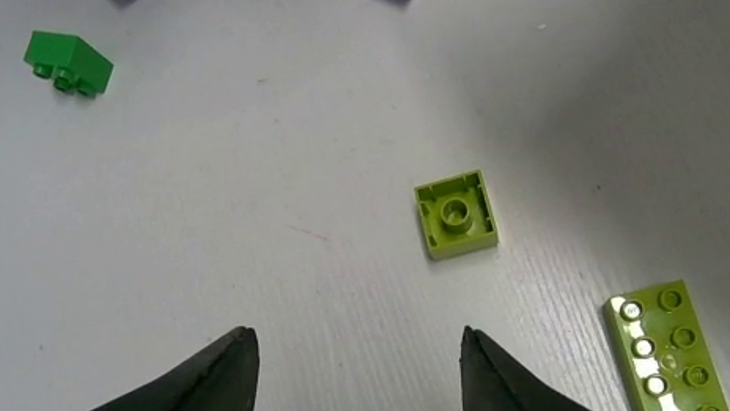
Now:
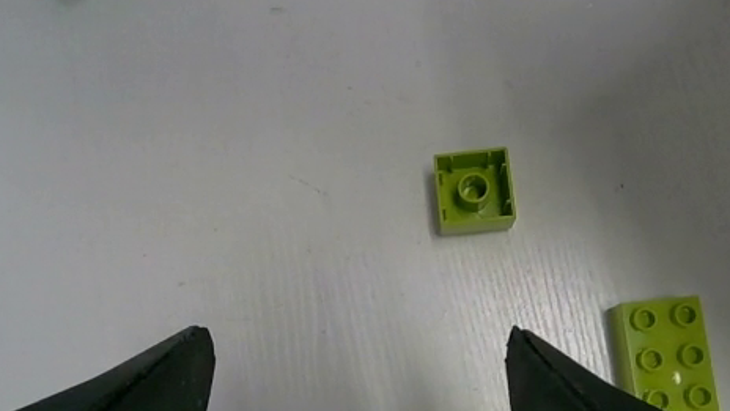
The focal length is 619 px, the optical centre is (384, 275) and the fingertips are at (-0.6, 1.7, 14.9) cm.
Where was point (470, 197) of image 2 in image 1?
[455, 221]
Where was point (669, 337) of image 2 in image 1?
[659, 323]
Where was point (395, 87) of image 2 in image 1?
[375, 131]
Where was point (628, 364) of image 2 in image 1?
[625, 355]
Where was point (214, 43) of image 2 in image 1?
[213, 119]
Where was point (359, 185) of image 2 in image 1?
[355, 225]
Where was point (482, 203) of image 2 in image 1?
[466, 225]
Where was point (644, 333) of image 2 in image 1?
[635, 322]
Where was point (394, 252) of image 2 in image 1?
[394, 282]
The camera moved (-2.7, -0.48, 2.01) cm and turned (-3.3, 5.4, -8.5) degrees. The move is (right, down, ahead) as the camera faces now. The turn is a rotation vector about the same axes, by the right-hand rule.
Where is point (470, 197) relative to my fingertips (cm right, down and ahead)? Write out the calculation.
In image 1: (455, 221)
Lens distortion: small
Without the rotation = (455, 221) rotated by (3.3, -5.4, 8.5) degrees = (407, 192)
Parallax in x = 407 - 470 = -63 px
Pixels from centre = 407 - 384 = 23 px
Depth = (focal length * move right - pixels from centre * move ahead) / parallax = (619 * (-2.7) - 23 * 2.01) / (-63) = (-1671.3 - 46.23) / (-63) = -1717.53 / (-63) = 27.3 cm
Right of the camera = (x - centre x) * depth / focal length = (470 - 384) * 27.3 / 619 = 3.8 cm
Down from the camera = (y - centre y) * depth / focal length = (197 - 275) * 27.3 / 619 = -3.4 cm
Offset = (right, down, depth) - fingertips = (3.8, -3.4, 27.3) - (-0.6, 1.7, 14.9) = (4.4, -5.1, 12.4) cm
Between the fingers? no
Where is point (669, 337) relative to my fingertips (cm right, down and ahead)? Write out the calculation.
In image 1: (659, 323)
Lens distortion: small
Without the rotation = (659, 323) rotated by (3.3, -5.4, 8.5) degrees = (584, 321)
Parallax in x = 584 - 669 = -85 px
Pixels from centre = 584 - 384 = 200 px
Depth = (focal length * move right - pixels from centre * move ahead) / parallax = (619 * (-2.7) - 200 * 2.01) / (-85) = (-1671.3 - 402) / (-85) = -2073.3 / (-85) = 24.4 cm
Right of the camera = (x - centre x) * depth / focal length = (669 - 384) * 24.4 / 619 = 11.2 cm
Down from the camera = (y - centre y) * depth / focal length = (337 - 275) * 24.4 / 619 = 2.4 cm
Offset = (right, down, depth) - fingertips = (11.2, 2.4, 24.4) - (-0.6, 1.7, 14.9) = (11.8, 0.7, 9.5) cm
Between the fingers? no
